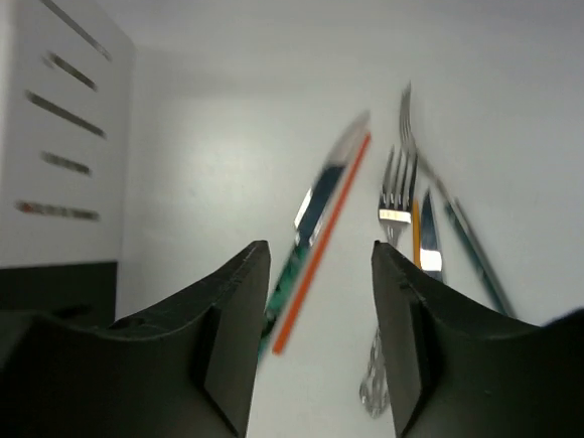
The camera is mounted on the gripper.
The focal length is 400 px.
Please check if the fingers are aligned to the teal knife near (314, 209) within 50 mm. No
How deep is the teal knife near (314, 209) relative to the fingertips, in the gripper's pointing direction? Around 11.7 cm
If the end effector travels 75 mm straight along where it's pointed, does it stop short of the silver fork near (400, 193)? Yes
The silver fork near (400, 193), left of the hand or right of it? Right
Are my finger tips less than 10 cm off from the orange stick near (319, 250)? No
